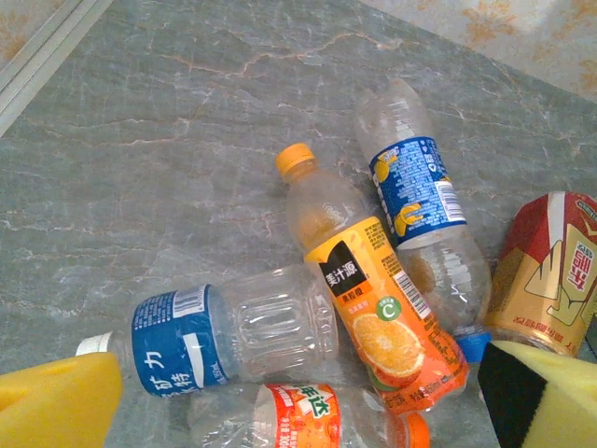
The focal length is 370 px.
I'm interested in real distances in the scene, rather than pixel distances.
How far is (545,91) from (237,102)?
14.22 inches

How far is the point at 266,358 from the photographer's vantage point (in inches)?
8.53

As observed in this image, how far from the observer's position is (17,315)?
0.252 metres

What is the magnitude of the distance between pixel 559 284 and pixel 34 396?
310 millimetres

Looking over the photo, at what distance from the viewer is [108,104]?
1.048 ft

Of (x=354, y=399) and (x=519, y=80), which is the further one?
(x=519, y=80)

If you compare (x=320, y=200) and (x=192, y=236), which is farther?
(x=192, y=236)

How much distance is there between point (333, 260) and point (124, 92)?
0.789 ft

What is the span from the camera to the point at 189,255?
0.288 m

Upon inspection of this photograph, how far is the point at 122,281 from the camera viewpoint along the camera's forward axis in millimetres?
272

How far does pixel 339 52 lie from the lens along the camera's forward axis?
38.9 cm

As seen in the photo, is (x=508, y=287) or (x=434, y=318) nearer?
(x=434, y=318)

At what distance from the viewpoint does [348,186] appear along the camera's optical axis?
0.271 meters

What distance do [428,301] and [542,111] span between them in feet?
0.986

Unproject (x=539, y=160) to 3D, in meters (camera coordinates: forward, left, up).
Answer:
(0.388, -0.263, 0.069)

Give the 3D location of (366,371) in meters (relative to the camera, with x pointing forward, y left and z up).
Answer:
(0.282, -0.056, -0.113)

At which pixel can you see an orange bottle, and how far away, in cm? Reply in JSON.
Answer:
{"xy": [387, 318], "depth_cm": 23.8}

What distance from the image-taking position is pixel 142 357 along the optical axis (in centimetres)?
20.6
